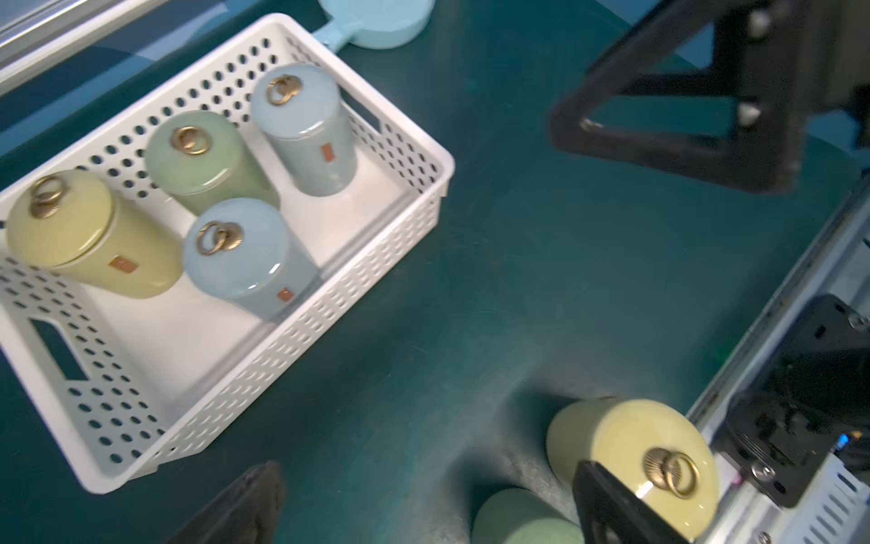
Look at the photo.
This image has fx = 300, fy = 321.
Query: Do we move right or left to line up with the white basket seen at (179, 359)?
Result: left
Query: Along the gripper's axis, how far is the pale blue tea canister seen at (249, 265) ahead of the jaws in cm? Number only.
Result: 14.2
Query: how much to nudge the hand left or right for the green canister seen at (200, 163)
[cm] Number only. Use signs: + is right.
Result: -18.2
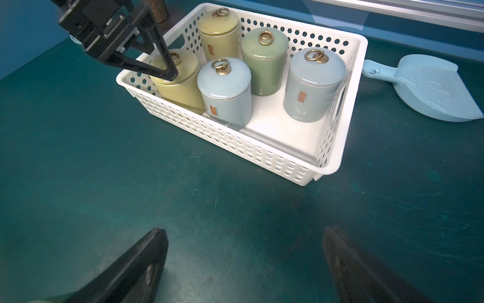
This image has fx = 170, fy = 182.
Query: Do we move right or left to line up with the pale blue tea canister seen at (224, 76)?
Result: left
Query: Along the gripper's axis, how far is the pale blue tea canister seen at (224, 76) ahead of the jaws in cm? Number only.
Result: 19.9
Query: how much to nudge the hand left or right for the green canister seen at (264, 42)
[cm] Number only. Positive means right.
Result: 3.1
